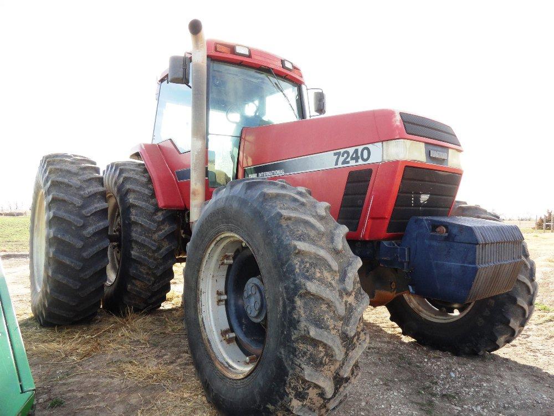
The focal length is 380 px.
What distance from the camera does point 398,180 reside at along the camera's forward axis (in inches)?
93.2

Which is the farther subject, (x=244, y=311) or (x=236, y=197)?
(x=244, y=311)

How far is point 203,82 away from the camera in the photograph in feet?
9.34

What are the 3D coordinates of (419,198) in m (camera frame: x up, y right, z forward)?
(0.07, 0.97, 2.58)

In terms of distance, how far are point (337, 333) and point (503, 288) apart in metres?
1.49

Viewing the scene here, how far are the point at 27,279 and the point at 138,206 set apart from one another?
165 inches

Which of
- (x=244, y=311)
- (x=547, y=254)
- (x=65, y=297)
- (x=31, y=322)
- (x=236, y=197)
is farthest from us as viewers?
(x=547, y=254)

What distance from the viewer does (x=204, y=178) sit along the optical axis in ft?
9.45

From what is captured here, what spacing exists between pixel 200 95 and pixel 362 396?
2382 mm

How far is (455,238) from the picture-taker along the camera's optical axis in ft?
7.57

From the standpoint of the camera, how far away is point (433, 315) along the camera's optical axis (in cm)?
330

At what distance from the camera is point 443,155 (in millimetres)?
2596

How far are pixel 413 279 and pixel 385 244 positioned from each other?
0.28 metres

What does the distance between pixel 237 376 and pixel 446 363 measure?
6.00ft

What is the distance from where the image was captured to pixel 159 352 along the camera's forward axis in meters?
3.03

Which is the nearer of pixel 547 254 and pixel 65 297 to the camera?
pixel 65 297

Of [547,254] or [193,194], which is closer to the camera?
[193,194]

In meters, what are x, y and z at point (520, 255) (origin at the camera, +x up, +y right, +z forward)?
(-0.33, 1.66, 2.57)

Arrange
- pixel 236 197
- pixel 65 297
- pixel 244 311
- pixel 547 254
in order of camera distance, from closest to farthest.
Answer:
pixel 236 197
pixel 244 311
pixel 65 297
pixel 547 254

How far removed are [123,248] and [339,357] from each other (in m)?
2.64

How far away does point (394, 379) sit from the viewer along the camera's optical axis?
2.68 metres

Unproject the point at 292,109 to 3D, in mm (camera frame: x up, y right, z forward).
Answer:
(935, 150, 3596)

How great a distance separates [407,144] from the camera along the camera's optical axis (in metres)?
2.34
